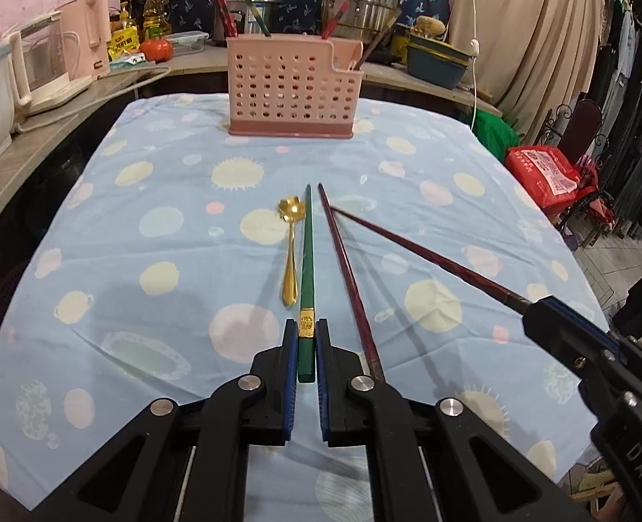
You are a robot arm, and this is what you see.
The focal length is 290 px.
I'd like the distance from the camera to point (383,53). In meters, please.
0.753

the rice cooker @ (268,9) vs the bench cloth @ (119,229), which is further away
rice cooker

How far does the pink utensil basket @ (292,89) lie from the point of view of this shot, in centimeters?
33.0

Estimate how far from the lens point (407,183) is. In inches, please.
13.3

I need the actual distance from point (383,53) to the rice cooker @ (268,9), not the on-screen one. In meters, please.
0.422

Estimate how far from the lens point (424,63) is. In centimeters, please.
68.2

